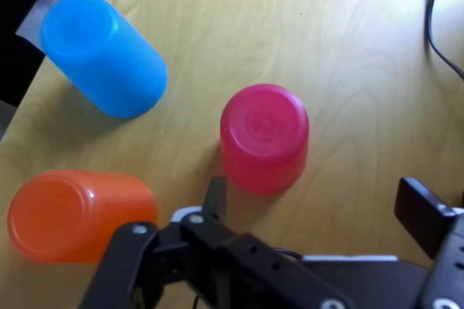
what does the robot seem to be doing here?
it looks like it's reaching in to pick up or move cups.
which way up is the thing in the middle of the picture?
upside down
Measure the width of the orange cup at <80, 217> from the image. Use mm. No need to be exact. Format: JSON
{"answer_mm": 59}
Q: distance between the blue cup at <107, 59> and the orange cup at <80, 217>? Use mm. No need to be exact. Format: JSON
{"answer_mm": 111}
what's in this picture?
a blue, a pink and an orange plastic cup sit on a light wooden table, with a black gripper at the bottom edge.
Compute the real length of the orange cup at <80, 217>. Use mm. No need to be exact. Format: JSON
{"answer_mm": 102}
